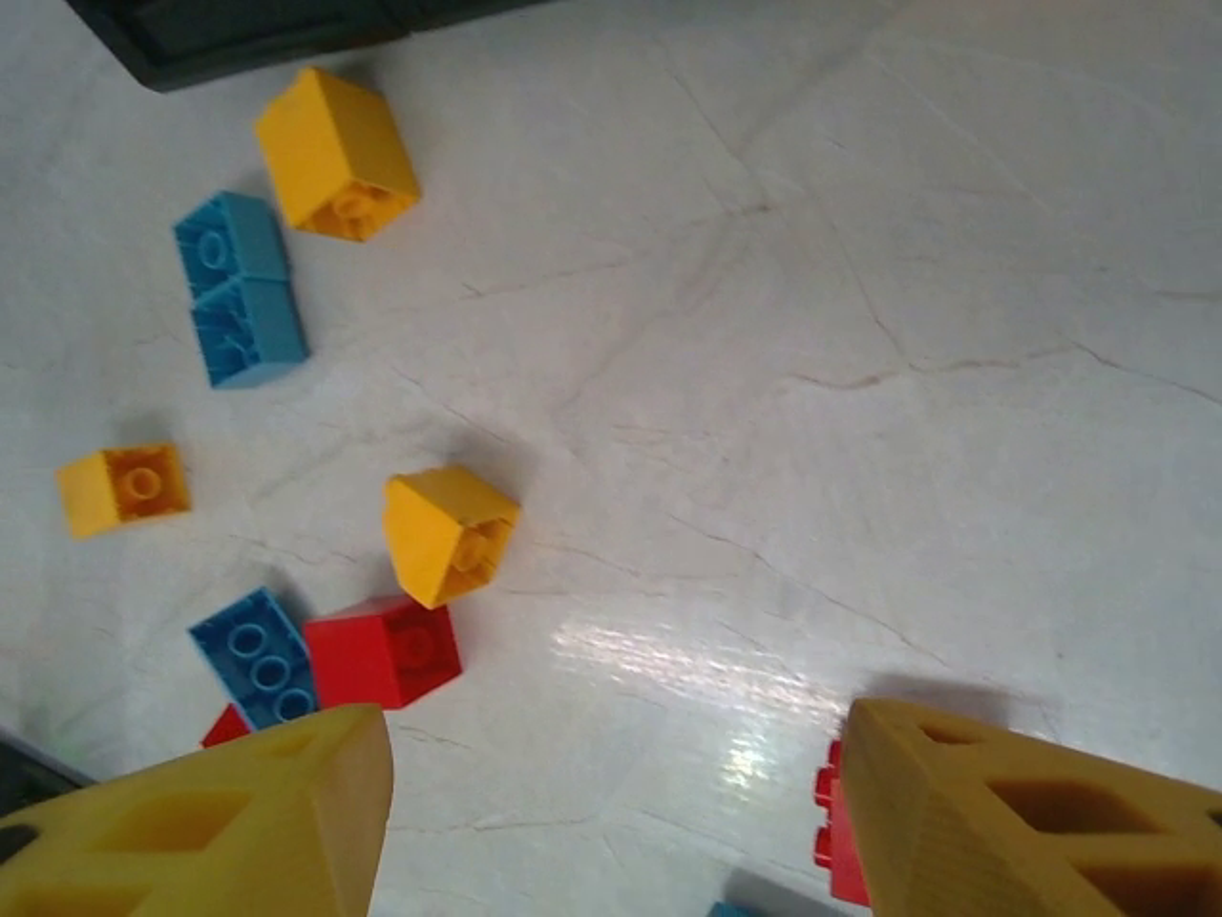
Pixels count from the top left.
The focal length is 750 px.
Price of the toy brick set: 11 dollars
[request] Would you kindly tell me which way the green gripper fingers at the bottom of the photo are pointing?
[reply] The gripper fingers are yellow, not green; they point upward into the view.
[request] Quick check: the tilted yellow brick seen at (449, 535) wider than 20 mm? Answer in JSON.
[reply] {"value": true}
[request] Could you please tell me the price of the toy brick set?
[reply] 11 dollars
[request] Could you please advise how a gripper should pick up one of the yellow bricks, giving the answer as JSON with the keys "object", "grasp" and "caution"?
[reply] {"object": "yellow brick", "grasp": "close the jaws on two opposite flat sides", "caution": "avoid bumping the neighbouring bricks"}
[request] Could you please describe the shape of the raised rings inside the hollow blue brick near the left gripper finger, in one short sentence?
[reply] They are round, like short open tubes.
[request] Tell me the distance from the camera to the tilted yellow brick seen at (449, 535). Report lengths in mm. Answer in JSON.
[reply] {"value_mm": 222}
